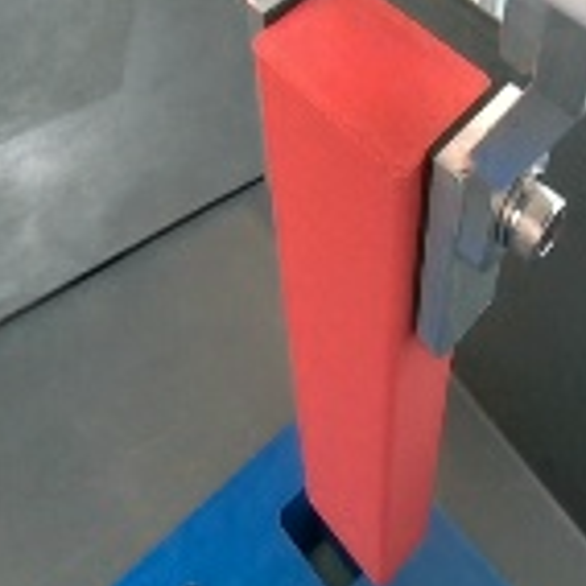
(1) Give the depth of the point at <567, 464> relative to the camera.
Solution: Roughly 33.4cm.
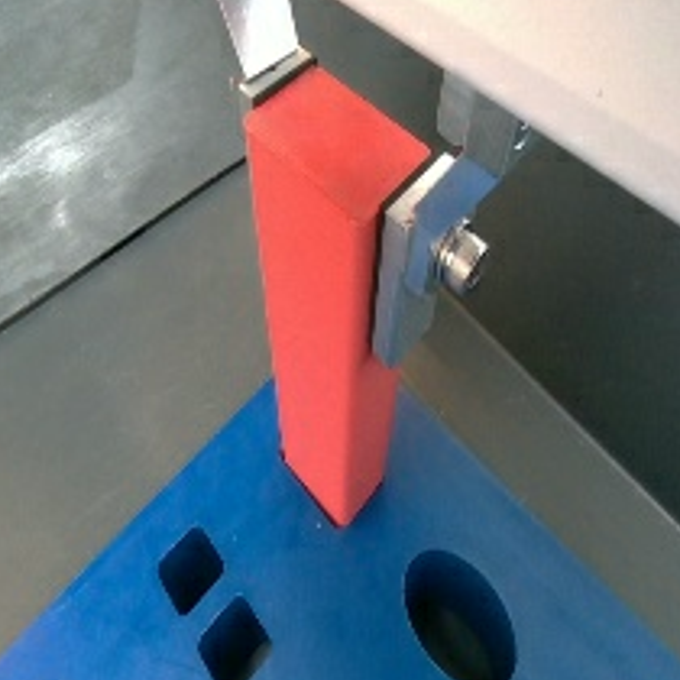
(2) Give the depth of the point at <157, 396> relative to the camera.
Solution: Roughly 31.5cm.
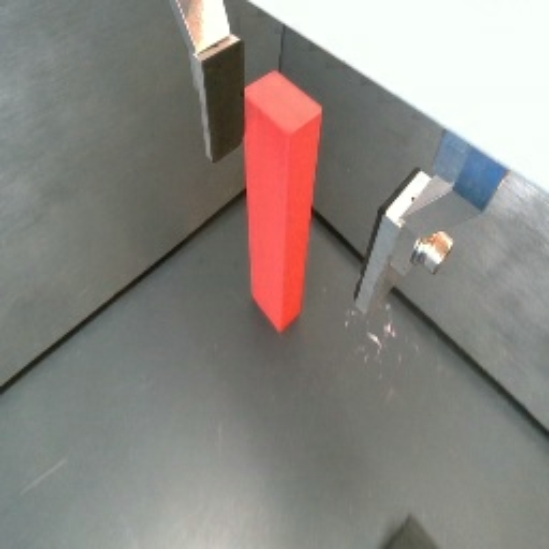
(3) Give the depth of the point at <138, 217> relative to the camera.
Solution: Roughly 30.2cm.
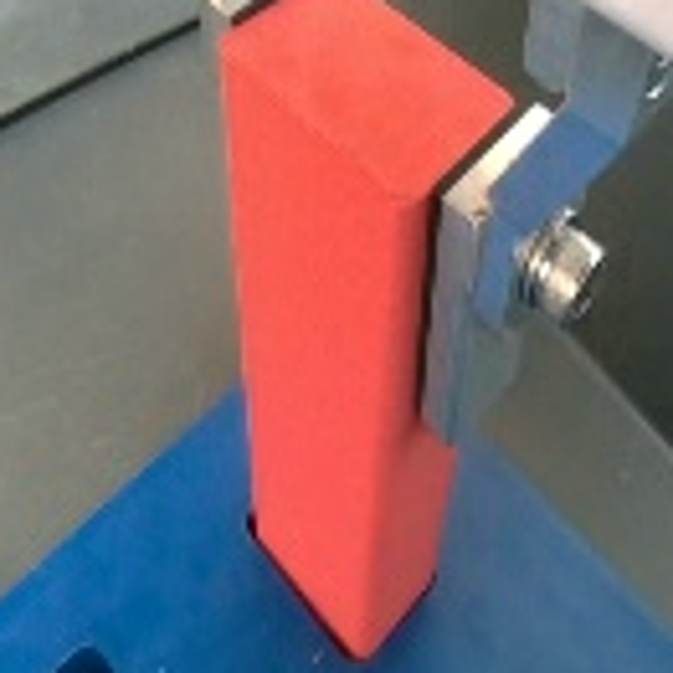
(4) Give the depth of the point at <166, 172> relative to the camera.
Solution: Roughly 34.8cm.
